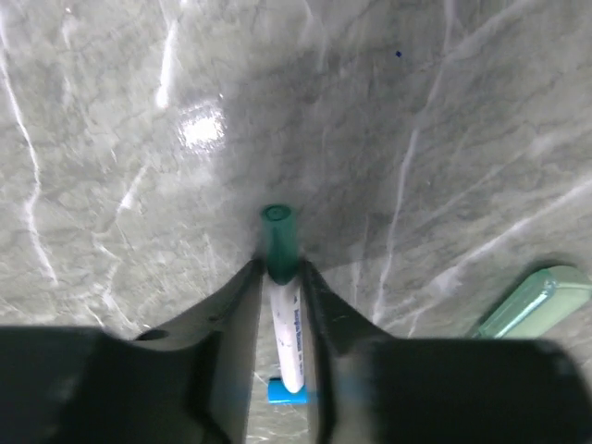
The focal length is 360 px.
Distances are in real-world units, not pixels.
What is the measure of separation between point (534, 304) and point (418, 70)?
109mm

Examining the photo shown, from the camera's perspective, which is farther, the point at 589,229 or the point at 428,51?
the point at 589,229

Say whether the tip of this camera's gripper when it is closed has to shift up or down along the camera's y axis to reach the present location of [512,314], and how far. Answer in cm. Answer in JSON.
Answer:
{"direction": "down", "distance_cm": 2.2}

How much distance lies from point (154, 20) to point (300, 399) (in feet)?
0.633

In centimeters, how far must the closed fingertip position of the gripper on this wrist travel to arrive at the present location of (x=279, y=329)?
3.6

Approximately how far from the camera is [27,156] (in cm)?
11.9

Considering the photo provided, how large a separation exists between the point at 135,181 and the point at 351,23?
0.282 ft

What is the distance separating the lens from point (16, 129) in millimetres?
113

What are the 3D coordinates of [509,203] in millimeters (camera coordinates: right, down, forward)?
(78, -7, 130)

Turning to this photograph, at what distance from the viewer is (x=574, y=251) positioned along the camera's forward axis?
0.145m

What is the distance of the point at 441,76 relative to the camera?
10.2 cm

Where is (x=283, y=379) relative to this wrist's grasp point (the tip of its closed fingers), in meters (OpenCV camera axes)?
(0.000, 0.067, 0.049)

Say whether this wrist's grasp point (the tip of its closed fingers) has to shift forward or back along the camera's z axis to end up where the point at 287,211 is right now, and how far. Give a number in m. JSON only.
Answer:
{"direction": "back", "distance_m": 0.019}

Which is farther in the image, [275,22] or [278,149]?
[278,149]

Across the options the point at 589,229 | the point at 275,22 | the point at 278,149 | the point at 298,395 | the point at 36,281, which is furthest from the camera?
the point at 298,395

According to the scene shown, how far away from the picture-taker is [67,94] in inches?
4.18

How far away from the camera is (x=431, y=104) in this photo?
0.108 metres

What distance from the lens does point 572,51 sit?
0.098m

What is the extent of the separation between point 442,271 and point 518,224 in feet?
0.112

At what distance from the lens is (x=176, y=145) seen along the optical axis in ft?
0.383

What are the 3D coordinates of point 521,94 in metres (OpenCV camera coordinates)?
(0.067, -0.038, 0.105)

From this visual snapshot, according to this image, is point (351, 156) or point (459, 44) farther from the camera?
point (351, 156)

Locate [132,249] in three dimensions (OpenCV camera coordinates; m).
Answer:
(-0.066, 0.010, 0.146)

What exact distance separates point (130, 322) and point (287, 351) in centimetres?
7.8

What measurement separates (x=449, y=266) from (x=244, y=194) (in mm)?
90

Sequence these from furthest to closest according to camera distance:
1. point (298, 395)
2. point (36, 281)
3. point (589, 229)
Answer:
1. point (298, 395)
2. point (36, 281)
3. point (589, 229)

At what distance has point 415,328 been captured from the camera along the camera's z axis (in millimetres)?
178
